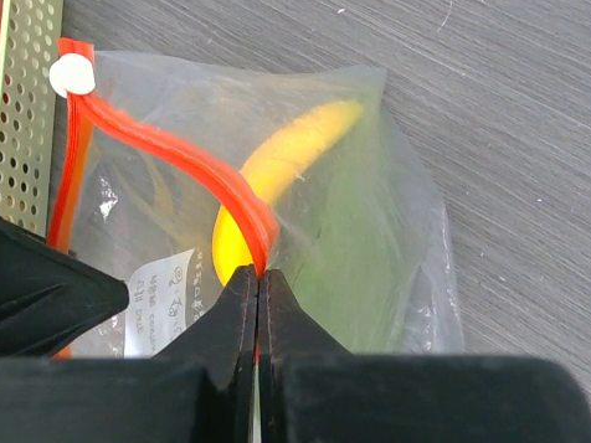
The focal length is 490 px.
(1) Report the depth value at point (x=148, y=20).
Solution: 42.2 cm
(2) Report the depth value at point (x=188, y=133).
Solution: 38.5 cm
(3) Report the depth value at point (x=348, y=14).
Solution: 40.5 cm
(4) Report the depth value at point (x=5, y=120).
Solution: 33.7 cm
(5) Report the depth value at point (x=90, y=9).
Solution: 43.0 cm
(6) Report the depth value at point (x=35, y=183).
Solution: 37.5 cm
